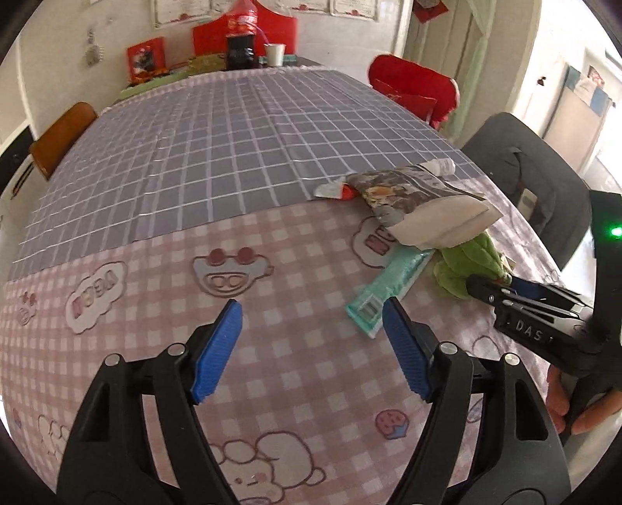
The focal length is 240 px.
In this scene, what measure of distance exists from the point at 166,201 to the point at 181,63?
0.958 meters

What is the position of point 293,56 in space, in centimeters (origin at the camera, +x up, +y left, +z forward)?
(74.8, 7.6, 76.3)

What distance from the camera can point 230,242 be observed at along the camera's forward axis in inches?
7.94

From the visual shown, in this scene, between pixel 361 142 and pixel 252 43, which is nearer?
pixel 361 142

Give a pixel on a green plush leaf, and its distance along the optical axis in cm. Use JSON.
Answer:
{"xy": [466, 264], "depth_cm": 17.2}

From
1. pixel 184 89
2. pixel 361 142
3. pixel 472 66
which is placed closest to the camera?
pixel 361 142

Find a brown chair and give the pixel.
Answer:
(62,136)

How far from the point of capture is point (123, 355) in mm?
126

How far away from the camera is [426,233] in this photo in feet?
0.583

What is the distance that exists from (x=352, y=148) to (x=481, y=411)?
340mm

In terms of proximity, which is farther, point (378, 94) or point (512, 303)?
point (378, 94)

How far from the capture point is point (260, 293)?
0.573 ft

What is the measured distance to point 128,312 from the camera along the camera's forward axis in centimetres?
14.9

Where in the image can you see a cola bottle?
(241, 35)

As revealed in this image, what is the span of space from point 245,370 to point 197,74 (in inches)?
34.88

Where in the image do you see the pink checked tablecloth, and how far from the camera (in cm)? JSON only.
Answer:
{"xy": [295, 241], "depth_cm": 20.9}

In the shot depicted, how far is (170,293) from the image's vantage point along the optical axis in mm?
166

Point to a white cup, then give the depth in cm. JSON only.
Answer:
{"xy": [274, 54], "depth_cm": 65.7}

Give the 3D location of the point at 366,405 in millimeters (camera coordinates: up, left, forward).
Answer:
(-109, -35, 128)

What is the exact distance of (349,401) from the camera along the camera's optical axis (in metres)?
0.130

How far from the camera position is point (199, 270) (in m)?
0.182

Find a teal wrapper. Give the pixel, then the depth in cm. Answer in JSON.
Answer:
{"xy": [384, 287], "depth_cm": 17.7}

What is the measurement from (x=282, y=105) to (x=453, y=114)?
200.4 cm
